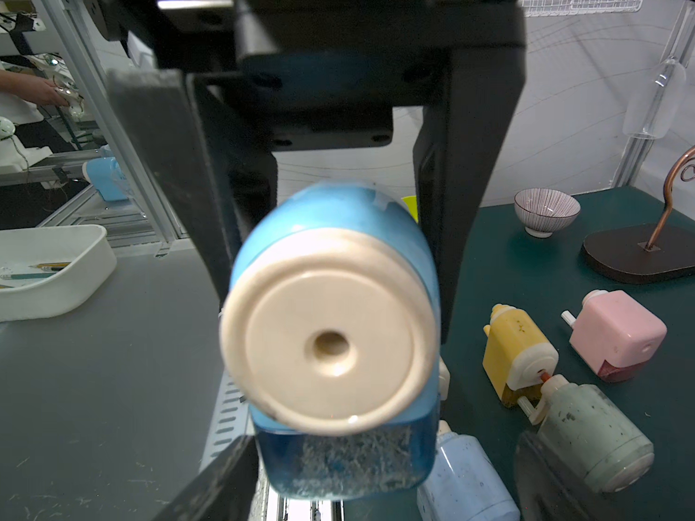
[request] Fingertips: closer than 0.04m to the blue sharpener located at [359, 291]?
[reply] Nope
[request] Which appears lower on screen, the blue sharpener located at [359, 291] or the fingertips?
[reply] The fingertips
